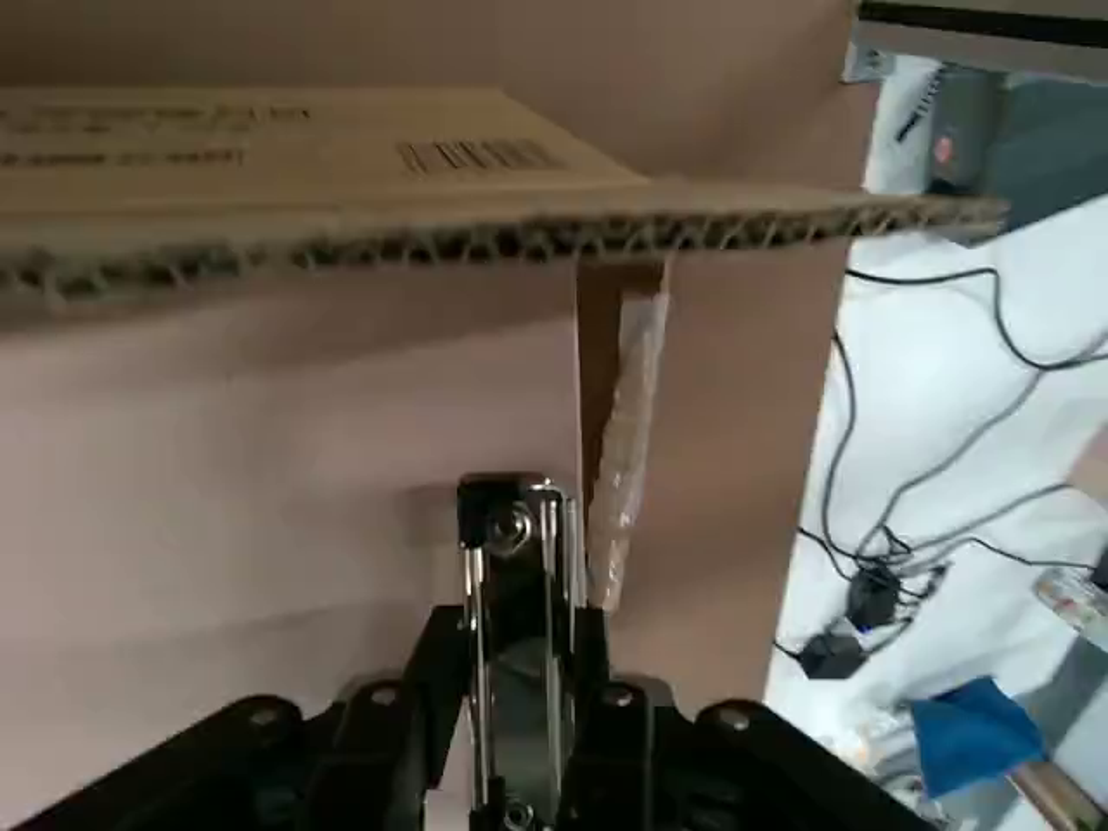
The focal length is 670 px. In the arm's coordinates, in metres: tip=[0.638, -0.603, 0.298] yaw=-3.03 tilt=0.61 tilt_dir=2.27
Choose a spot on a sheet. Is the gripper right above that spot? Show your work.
Sheet: at (262, 470)
Spot straight below the gripper: (521, 642)
Error right in the picture: about -0.049 m
Error up in the picture: about 0.031 m
Picture right, in the arm's axes = (cos(yaw), sin(yaw)) = (cos(-3.03), sin(-3.03)) = (-0.994, -0.111)
Picture up, in the arm's axes = (-sin(yaw), cos(yaw)) = (0.111, -0.994)
Move = error right * picture right + error up * picture up = -0.049 * (-0.994, -0.111) + 0.031 * (0.111, -0.994) = (0.052, -0.025) m
Target = tip + move = (0.638, -0.603) + (0.052, -0.025) = (0.690, -0.628) m
Distance to move = sqrt(0.052^2 + (-0.025)^2) = 0.058 m
Lined up (within 0.02 m)? 0.058 >= 0.02, so no
